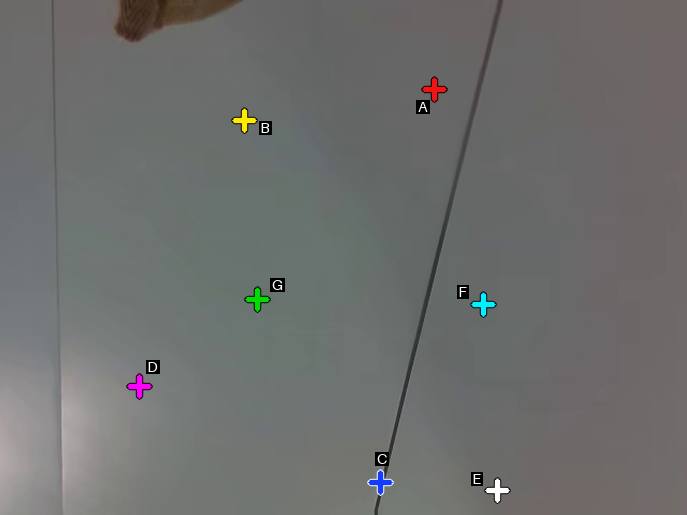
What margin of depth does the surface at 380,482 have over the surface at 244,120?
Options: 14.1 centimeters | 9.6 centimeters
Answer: 14.1 centimeters
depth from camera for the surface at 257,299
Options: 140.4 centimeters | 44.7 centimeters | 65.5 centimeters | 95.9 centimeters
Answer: 65.5 centimeters
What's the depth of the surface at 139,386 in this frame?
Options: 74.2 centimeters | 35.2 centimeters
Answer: 74.2 centimeters
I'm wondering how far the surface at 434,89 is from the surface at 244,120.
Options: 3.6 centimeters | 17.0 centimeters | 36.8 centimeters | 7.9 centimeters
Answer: 17.0 centimeters
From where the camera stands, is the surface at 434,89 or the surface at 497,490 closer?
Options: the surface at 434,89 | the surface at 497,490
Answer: the surface at 434,89
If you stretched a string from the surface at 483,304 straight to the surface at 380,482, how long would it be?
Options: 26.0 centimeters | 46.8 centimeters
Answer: 26.0 centimeters
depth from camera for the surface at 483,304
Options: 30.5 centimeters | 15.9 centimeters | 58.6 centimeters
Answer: 58.6 centimeters
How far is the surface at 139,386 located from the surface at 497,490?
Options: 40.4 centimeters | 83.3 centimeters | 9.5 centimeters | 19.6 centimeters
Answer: 40.4 centimeters
